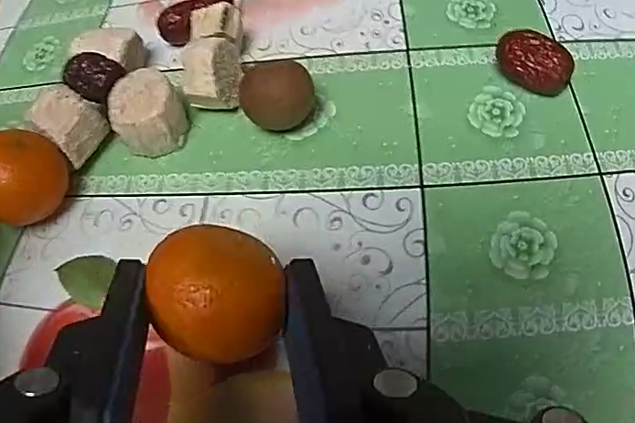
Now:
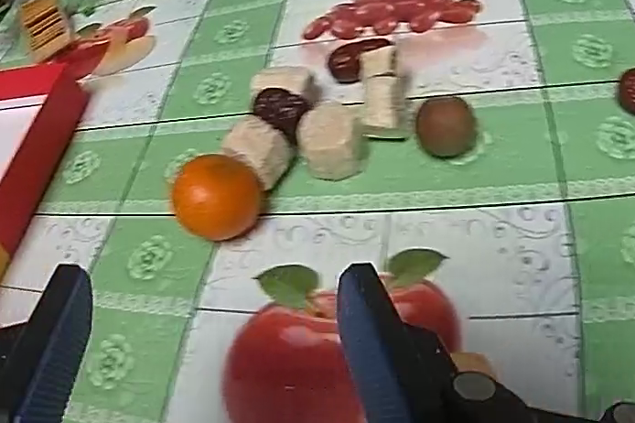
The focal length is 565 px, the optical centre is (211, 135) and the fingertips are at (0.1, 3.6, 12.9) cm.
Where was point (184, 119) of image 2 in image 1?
[10, 88]
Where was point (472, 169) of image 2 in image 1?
[310, 146]
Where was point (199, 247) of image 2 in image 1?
[4, 233]
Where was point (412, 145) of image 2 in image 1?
[242, 116]
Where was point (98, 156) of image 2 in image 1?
out of view
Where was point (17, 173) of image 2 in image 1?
out of view
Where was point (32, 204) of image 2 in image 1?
out of view
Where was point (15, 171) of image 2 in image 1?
out of view
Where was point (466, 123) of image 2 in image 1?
[301, 91]
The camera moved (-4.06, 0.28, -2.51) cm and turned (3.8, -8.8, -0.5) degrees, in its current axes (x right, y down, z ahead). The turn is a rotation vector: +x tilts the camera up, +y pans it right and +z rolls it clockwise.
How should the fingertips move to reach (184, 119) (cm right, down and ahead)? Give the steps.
Match in image 1: (10, 88)
Lens distortion: too large to triangulate
Depth ≈ 29.0 cm
Right of the camera = (x − centre x) × depth ÷ focal length = (184 − 211) × 29.0 ÷ 565 = -1.4 cm
Down from the camera = (y − centre y) × depth ÷ focal length = (119 − 135) × 29.0 ÷ 565 = -0.8 cm
From the fingertips = (right, down, depth) − fingertips = (-1.4, -0.8, 29.0) − (0.1, 3.6, 12.9) = (-1.5, -4.4, 16.1) cm
Would closing now pinch that exact spot? no
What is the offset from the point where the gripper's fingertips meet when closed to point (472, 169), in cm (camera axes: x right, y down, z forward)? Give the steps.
Match in image 1: (310, 146)
Lens distortion: too large to triangulate
Depth ≈ 19.9 cm
Right of the camera ≈ 10.0 cm
Down from the camera ≈ 1.3 cm
From the fingertips = (right, down, depth) − fingertips = (10.0, 1.3, 19.9) − (0.1, 3.6, 12.9) = (9.9, -2.3, 7.0) cm
Would closing now pinch that exact spot? no
